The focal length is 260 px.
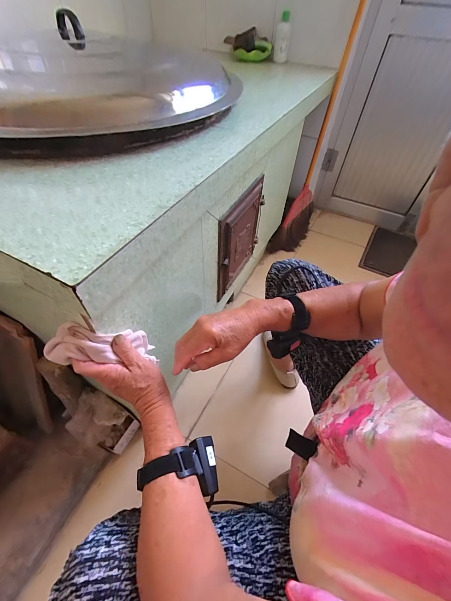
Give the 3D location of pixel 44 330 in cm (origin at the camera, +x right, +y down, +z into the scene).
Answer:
(-38.5, 6.5, 55.9)

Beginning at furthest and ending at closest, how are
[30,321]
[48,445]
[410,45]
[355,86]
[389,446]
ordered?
[355,86], [410,45], [48,445], [30,321], [389,446]

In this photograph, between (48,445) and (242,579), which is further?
(48,445)

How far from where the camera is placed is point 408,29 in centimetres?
86.9

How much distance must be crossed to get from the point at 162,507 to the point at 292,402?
60.8 cm

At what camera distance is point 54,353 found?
350 mm

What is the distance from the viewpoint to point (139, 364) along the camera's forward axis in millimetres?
368

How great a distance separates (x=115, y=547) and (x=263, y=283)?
3.158 feet

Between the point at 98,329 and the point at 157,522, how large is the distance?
229 millimetres

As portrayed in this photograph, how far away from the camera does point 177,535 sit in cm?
25.4

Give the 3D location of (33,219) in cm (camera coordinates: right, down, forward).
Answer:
(-24.3, -10.1, 33.7)

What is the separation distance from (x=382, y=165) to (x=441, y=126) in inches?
9.62

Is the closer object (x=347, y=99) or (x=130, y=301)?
(x=130, y=301)

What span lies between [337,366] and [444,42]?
1.137m

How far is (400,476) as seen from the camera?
0.182 metres

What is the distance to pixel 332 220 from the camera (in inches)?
55.93

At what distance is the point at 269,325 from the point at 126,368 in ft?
0.696

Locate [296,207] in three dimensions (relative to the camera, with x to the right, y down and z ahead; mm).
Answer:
(324, -423, 1221)

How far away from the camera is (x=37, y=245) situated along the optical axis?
30.7 cm

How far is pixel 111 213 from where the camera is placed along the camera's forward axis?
35.4cm

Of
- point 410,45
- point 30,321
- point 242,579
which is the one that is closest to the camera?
point 242,579

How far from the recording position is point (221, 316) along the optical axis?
38.4 centimetres

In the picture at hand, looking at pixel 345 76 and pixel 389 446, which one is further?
pixel 345 76
